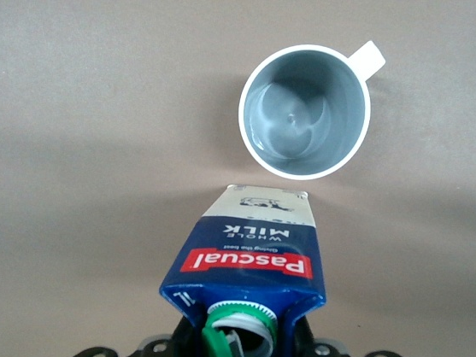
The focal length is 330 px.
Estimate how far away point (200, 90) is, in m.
0.290
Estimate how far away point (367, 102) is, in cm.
20.1
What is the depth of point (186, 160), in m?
0.304
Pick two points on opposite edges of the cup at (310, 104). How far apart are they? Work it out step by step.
Real size: about 7.9 cm
Endpoints: (243, 87), (368, 120)
Apparent size = sqrt((368 - 243)^2 + (120 - 87)^2) = 129 px
